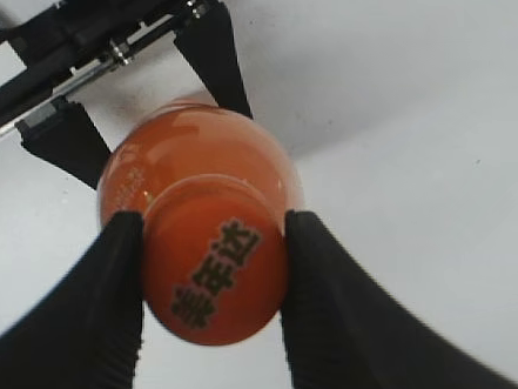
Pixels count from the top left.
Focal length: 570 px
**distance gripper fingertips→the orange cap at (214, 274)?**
1.9 centimetres

